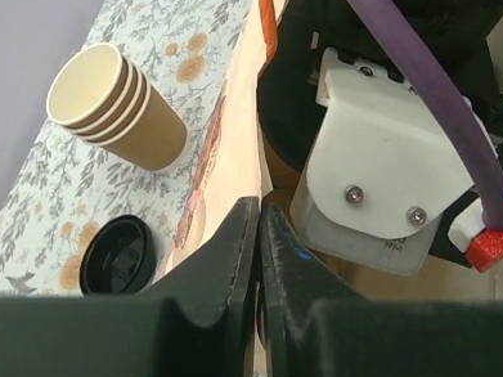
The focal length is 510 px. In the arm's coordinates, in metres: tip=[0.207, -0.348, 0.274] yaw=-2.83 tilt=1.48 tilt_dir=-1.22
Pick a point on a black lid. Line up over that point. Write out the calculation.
Black lid: pixel (117, 265)
Spot straight below the gripper: (429, 367)
Gap right in the picture ≈ -0.285 m
Gap up in the picture ≈ 0.117 m
Picture right, in the arm's axes = (cos(yaw), sin(yaw)) = (cos(-2.83), sin(-2.83)) = (-0.952, -0.307)
Picture up, in the arm's axes = (-sin(yaw), cos(yaw)) = (0.307, -0.952)
Move = gap right × picture right + gap up × picture up = -0.285 × (-0.952, -0.307) + 0.117 × (0.307, -0.952) = (0.307, -0.024) m
Target = tip + move = (0.207, -0.348) + (0.307, -0.024) = (0.514, -0.372) m
Distance to move = √(0.307² + (-0.024)²) = 0.308 m
Already lined up (within 0.02 m)? 0.308 ≥ 0.02, so no
